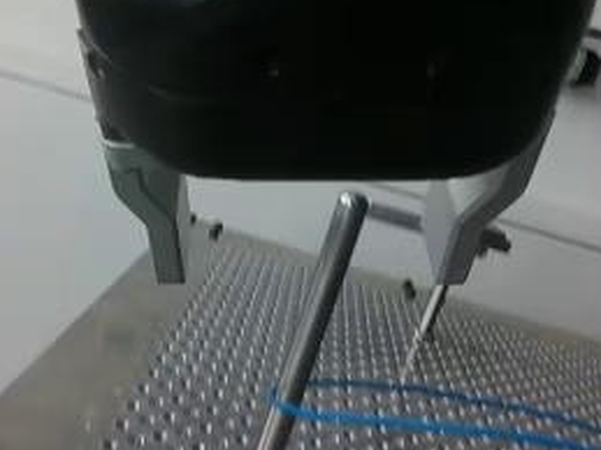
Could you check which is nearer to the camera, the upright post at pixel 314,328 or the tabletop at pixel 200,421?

the upright post

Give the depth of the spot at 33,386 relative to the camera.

14 inches

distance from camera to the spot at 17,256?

50 inches

